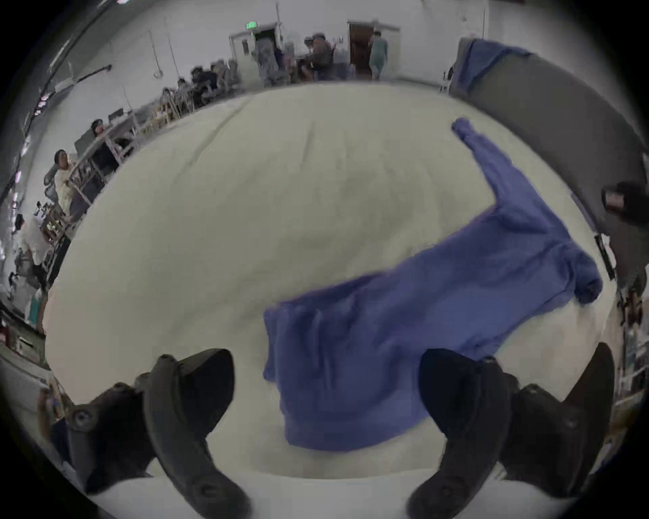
* **estimated depth of pixel (314, 171):** 25.5 cm
* **viewer distance to pixel (295, 231):** 19.9 cm
* **est. distance pixel (314, 171) to pixel (441, 185):** 18.7 cm
* **pixel (278, 147) to pixel (175, 236) dist:** 23.2 cm
* **spatial distance pixel (295, 231) to pixel (360, 150):** 19.8 cm
* **pixel (175, 236) depth (from camera):** 20.9 cm
* **distance camera to pixel (441, 185):** 23.4 cm
* **pixel (456, 219) z distance from camera:** 20.0 cm
